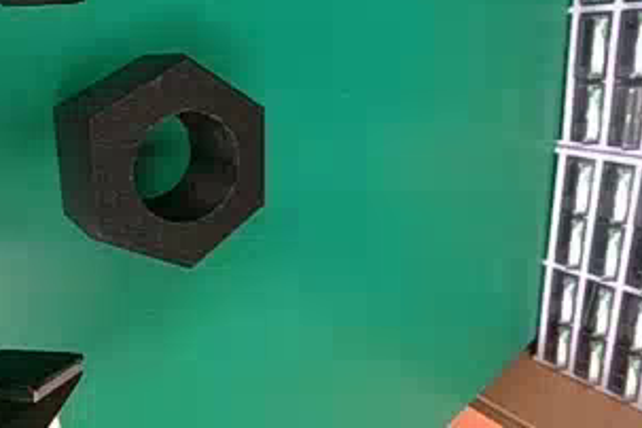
Operator: How wide does the hand have to open to take the black hexagonal nut?
A. 9.2 cm
B. 15.6 cm
Robot: A. 9.2 cm
Operator: Range to the black hexagonal nut?
A. 43.1 cm
B. 20.7 cm
Robot: B. 20.7 cm
